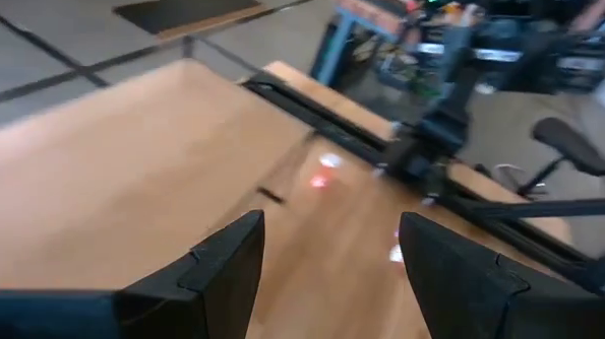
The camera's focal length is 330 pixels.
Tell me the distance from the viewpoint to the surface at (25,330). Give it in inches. 1.4 inches
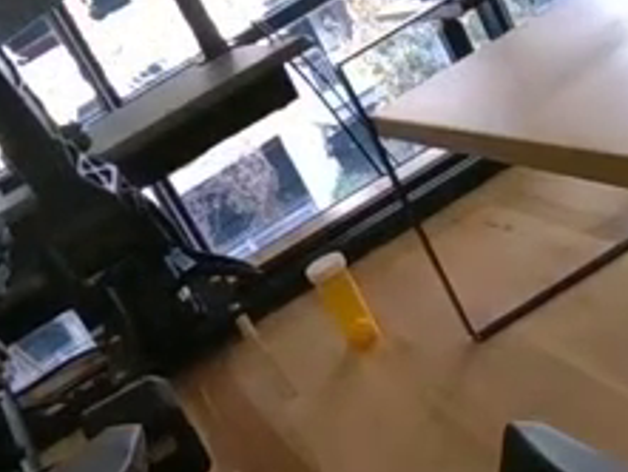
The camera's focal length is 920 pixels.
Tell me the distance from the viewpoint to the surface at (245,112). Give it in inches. 44.8 inches
